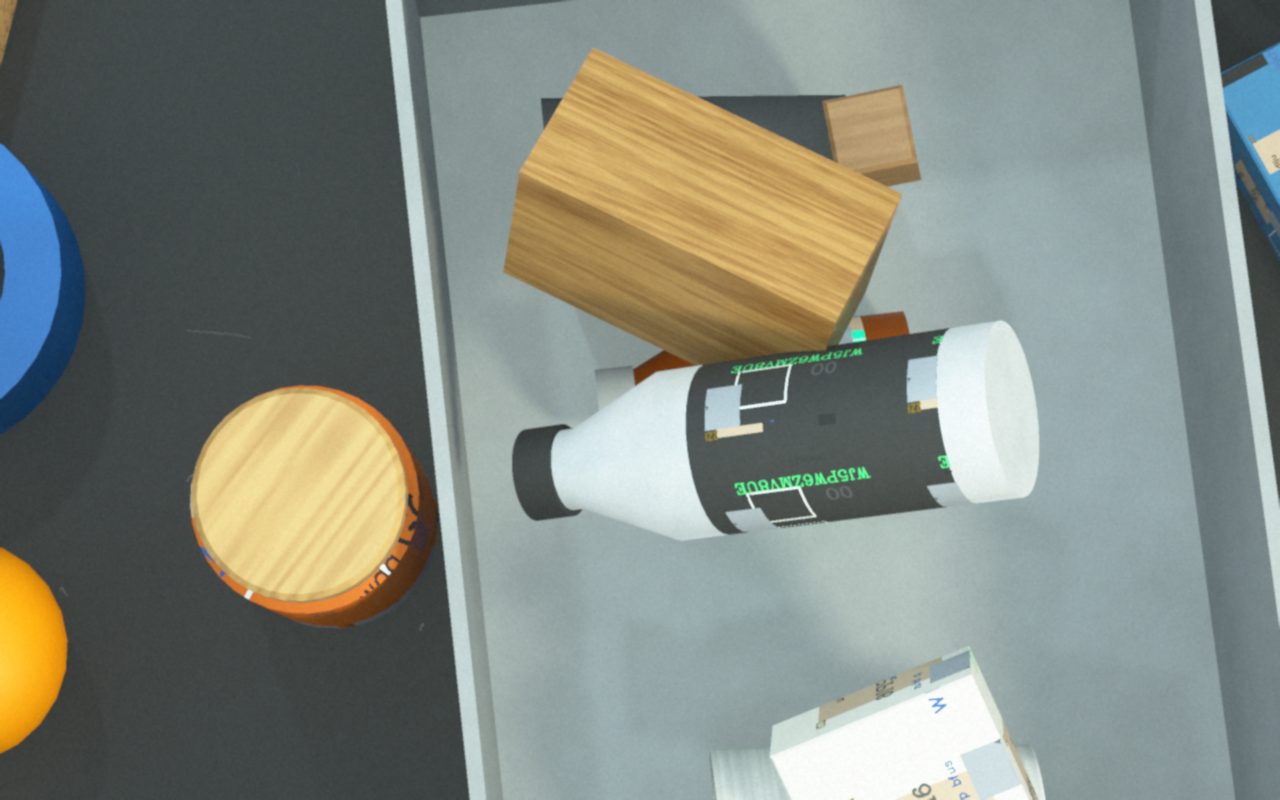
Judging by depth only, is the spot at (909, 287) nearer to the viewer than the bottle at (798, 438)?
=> No.
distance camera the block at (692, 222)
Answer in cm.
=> Looking through the camera, the block at (692, 222) is about 99.6 centimeters away.
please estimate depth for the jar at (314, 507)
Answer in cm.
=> Measured from the camera, the jar at (314, 507) is 100.9 centimeters away.
